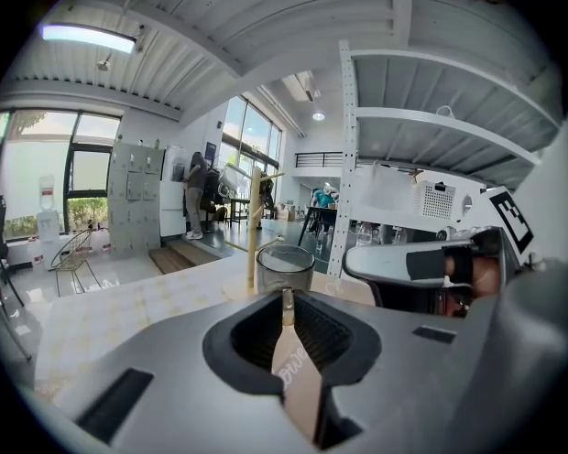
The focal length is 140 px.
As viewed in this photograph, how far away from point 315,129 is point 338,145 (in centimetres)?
144.0

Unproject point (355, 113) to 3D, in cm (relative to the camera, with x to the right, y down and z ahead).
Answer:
(28.8, -45.8, 42.5)

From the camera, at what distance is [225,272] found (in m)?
0.462

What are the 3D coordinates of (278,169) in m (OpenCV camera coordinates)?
(-0.236, -2.668, 6.132)

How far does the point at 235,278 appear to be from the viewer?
1.352 feet

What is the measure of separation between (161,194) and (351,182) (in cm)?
279.8

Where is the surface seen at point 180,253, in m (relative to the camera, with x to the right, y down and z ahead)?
(-1.539, 0.396, 1.762)

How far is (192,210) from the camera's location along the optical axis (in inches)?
88.58

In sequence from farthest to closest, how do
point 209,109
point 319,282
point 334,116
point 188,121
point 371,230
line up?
point 334,116 > point 188,121 > point 209,109 > point 371,230 > point 319,282

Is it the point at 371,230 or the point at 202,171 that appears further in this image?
the point at 202,171

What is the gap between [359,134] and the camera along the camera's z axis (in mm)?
577

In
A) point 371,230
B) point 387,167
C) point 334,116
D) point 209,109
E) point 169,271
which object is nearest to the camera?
point 387,167

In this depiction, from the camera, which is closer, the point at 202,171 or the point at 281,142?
the point at 202,171

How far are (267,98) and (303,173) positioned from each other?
375.6 cm

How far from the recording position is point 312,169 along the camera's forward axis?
6418 mm

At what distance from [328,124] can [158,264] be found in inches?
303.52

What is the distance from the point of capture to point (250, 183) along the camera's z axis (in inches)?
190.64

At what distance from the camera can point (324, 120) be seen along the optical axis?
547.9 cm

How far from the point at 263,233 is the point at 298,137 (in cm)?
593.1

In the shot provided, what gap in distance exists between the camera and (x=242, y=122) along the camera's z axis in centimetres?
394.7

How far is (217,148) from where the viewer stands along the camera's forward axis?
3.146 meters

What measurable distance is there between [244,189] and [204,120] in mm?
2539

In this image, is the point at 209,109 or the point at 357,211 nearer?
the point at 357,211
